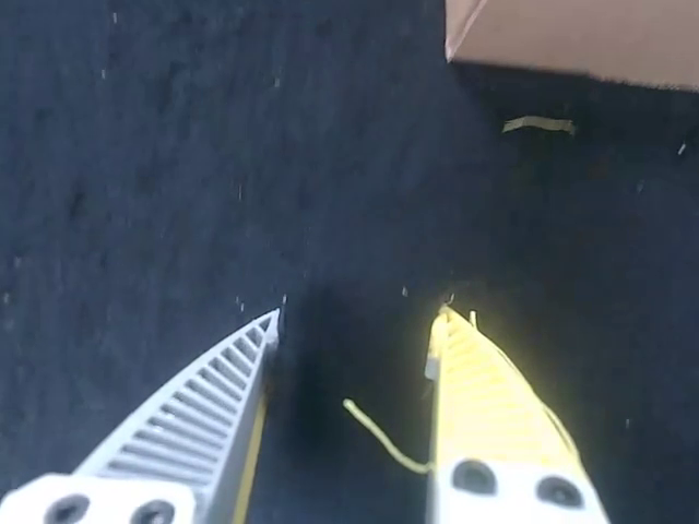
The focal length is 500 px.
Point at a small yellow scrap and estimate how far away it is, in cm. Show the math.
Pixel: (538, 123)
Edges: (505, 123), (576, 126)
Span in pixels = √((576 - 505)² + (126 - 123)²) = 71 px
Physical span ≈ 2.4 cm
Distance = focal length · physical span / span in pixels = 500 · 2.4 / 71 = 16.9 cm
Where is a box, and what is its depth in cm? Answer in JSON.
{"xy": [569, 39], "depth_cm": 14.6}
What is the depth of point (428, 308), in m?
0.15
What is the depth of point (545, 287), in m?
0.15
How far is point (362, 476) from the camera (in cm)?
14.0
